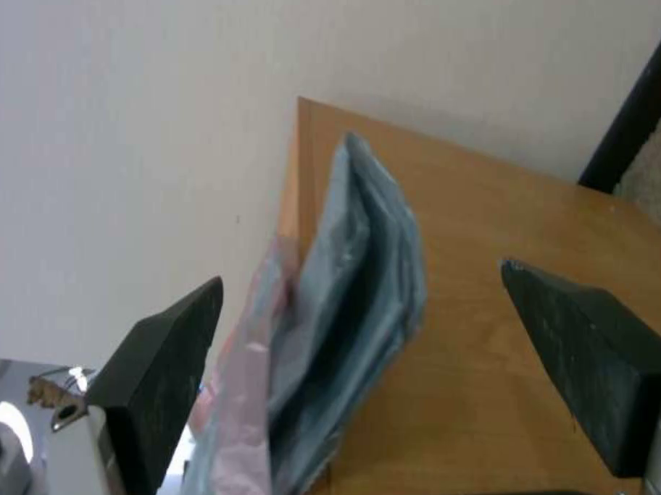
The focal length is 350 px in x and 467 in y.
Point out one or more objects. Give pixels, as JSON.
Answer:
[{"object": "pink band", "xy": [238, 387]}]

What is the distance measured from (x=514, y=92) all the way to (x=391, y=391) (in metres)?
0.353

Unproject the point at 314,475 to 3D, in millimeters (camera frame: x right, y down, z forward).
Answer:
(-6, 59, 123)

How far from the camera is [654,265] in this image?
0.350 meters

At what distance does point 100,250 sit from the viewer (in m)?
0.464

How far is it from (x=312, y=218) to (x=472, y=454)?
14.1 cm

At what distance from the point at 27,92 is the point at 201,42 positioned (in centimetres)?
18.9

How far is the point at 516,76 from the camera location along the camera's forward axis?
40.0 centimetres

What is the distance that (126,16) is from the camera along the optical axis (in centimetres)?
34.6

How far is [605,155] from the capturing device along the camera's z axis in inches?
17.64

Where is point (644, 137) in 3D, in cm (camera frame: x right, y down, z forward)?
(40.1, -10.6, 44.2)

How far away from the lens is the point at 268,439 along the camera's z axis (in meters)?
0.128

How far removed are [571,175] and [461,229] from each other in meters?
0.280

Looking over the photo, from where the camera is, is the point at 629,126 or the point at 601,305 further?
the point at 629,126

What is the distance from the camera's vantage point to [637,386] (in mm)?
73

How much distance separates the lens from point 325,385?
11.9 centimetres

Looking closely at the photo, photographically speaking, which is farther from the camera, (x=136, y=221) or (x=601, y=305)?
(x=136, y=221)

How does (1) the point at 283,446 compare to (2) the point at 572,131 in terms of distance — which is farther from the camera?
(2) the point at 572,131
